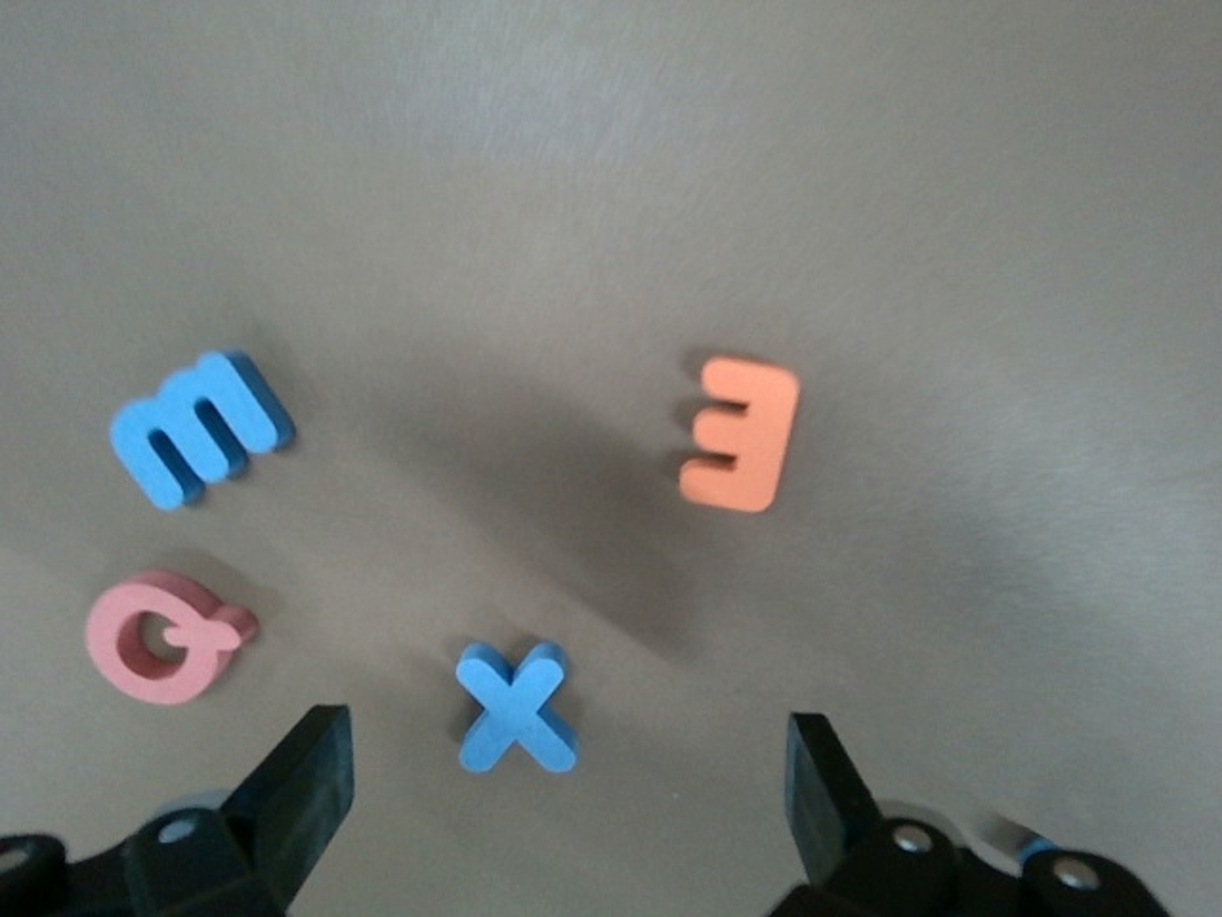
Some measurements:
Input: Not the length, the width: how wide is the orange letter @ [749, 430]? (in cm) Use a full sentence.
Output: The orange letter @ [749, 430] is roughly 2.0 cm across.
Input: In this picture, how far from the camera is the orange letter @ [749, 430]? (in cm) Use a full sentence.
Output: Along the camera's viewing axis, the orange letter @ [749, 430] is 15.8 cm out.
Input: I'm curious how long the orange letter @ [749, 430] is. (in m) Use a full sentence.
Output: The estimated length of the orange letter @ [749, 430] is 0.032 m.
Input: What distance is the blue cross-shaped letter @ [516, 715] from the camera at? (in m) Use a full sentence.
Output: Along the camera's viewing axis, the blue cross-shaped letter @ [516, 715] is 0.179 m out.
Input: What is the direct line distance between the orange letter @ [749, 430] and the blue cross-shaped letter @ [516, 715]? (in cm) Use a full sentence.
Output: In the real scene, the orange letter @ [749, 430] and the blue cross-shaped letter @ [516, 715] are separated by 8.9 cm, point to point.
